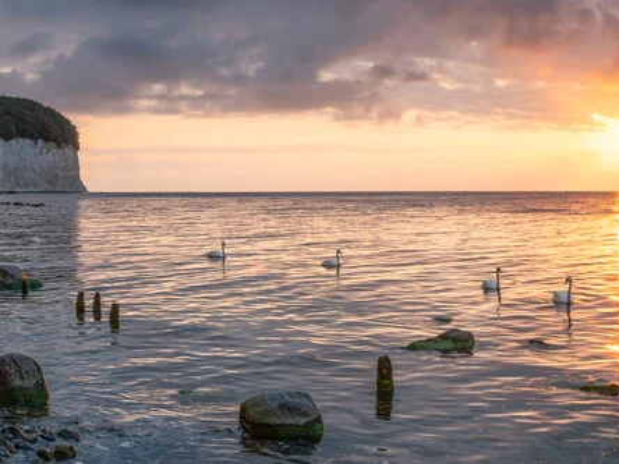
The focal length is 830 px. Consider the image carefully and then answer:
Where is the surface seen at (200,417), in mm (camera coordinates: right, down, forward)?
(-1601, 2708, 12076)

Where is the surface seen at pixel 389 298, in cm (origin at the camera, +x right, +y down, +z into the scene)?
(237, 198, 2462)

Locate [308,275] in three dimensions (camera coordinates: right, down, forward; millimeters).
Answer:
(-32, 1606, 30832)

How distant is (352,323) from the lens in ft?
65.9

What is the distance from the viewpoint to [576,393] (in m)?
13.5

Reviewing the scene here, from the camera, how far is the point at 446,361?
15.7 meters

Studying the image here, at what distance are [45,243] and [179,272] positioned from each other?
52.2ft

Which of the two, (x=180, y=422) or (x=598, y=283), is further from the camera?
(x=598, y=283)

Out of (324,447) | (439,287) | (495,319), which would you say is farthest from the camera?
(439,287)

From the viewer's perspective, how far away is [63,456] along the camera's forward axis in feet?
32.7

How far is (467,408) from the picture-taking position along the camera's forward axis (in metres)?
12.7

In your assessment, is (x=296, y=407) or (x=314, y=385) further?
(x=314, y=385)

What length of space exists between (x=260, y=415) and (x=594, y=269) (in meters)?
25.9

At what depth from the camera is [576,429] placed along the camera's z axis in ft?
38.3

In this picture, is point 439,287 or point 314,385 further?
point 439,287

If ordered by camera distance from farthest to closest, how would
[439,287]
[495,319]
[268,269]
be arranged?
[268,269] → [439,287] → [495,319]

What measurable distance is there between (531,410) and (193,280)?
57.9 feet

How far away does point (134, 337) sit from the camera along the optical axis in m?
17.9

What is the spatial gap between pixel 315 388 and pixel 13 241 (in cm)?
3412

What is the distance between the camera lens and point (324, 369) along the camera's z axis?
1514 centimetres

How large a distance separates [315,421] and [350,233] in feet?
154

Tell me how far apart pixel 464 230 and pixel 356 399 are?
5076 centimetres

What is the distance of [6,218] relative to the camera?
6889 cm
